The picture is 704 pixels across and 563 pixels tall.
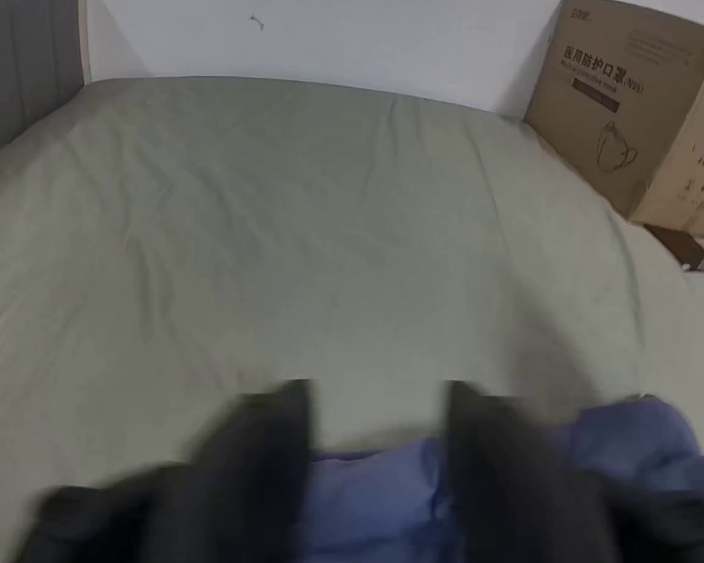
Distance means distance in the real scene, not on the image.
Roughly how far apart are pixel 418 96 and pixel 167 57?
2.679 ft

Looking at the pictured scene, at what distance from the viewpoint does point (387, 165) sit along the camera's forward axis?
22.75 inches

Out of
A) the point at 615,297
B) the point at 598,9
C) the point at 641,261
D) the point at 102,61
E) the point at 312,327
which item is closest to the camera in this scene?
the point at 312,327

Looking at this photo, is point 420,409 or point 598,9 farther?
point 598,9

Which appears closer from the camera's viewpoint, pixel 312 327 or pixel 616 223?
pixel 312 327

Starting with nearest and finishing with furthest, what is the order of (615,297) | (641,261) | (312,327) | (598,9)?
(312,327), (615,297), (641,261), (598,9)

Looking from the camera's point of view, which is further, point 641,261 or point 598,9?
point 598,9

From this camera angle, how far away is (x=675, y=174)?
0.514m

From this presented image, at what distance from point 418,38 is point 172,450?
1.094m

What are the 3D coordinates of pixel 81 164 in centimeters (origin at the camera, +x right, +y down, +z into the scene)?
(-47.2, -18.2, 45.8)

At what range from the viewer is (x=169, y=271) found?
1.130 ft

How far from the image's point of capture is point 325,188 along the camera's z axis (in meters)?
0.496

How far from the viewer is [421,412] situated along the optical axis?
281 millimetres

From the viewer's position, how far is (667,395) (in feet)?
0.981

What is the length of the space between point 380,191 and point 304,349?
29.7cm

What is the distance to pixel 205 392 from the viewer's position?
265 millimetres

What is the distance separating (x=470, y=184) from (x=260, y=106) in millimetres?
496

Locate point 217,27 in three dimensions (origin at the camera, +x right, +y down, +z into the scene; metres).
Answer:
(-0.411, -0.714, 0.771)

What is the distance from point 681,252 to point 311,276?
32.74 inches

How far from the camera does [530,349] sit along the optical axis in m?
0.339

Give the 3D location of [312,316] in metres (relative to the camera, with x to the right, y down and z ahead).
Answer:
(-0.039, 0.034, 0.337)

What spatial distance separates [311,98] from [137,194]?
0.537 m

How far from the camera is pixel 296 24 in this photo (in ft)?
2.595
